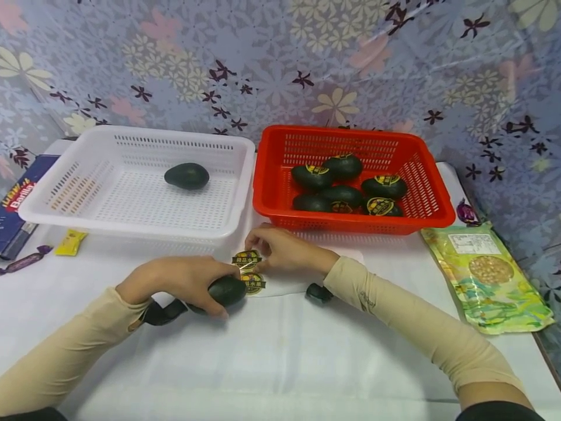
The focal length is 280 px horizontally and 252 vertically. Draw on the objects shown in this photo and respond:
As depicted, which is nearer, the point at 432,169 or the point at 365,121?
the point at 432,169

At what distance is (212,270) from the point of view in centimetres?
39.5

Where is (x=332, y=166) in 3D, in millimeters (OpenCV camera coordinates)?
(115, -107, 621)

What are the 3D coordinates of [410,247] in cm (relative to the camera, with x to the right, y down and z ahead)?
(25.5, 8.0, 55.6)

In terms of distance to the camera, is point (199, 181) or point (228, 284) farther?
point (199, 181)

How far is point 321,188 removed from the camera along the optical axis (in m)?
0.59

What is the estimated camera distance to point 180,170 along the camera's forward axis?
0.58 m

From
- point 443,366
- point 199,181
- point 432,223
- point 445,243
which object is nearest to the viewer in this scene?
point 443,366

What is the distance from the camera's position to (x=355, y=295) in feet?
1.30

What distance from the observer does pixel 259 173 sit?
51.8 centimetres

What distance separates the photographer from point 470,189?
66.6 cm

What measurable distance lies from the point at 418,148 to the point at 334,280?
0.39 m

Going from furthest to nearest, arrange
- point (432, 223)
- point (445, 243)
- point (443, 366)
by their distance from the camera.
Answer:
1. point (445, 243)
2. point (432, 223)
3. point (443, 366)

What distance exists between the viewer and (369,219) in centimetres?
46.5

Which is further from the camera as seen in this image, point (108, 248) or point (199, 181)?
point (199, 181)

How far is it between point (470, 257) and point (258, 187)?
15.77 inches

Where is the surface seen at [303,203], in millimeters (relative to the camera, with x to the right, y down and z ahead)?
(44, -15, 545)

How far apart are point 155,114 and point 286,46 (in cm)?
34.1

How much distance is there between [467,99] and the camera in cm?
57.2

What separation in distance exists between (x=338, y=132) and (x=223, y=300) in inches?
17.76

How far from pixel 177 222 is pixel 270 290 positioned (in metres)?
0.24

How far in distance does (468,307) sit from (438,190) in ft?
0.73

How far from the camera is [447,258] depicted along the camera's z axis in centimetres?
52.1
